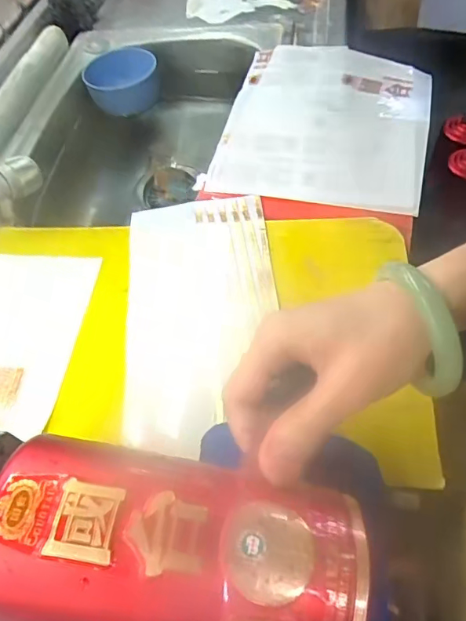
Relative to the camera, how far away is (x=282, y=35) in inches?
26.91

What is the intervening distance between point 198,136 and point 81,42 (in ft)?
0.74

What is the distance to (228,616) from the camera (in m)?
0.18

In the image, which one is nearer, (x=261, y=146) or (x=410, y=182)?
(x=410, y=182)

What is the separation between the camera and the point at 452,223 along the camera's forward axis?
0.83 m

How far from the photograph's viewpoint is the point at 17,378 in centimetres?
39.2

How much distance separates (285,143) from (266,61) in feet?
0.62

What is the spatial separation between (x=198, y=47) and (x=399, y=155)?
429 millimetres

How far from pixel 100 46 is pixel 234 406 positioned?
0.70 metres

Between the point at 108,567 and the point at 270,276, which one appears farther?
the point at 270,276

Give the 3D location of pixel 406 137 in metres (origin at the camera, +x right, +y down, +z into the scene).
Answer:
(0.195, -0.194, 0.514)

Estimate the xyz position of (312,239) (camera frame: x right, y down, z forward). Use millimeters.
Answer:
(73, -65, 421)

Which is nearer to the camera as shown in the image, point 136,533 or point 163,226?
point 136,533

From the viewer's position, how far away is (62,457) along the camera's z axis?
213 mm

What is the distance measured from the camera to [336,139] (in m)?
0.52

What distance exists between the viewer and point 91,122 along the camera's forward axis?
0.72m

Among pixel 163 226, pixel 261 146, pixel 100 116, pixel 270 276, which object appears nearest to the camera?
pixel 270 276

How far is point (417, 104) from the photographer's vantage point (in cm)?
55.1

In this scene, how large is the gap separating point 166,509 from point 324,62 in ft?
2.00

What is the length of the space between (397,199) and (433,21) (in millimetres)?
2197

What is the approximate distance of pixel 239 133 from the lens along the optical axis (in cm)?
54.2

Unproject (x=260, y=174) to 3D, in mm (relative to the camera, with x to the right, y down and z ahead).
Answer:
(29, -148, 498)

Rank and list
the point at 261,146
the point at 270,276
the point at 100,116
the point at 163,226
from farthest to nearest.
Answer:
the point at 100,116 → the point at 261,146 → the point at 163,226 → the point at 270,276
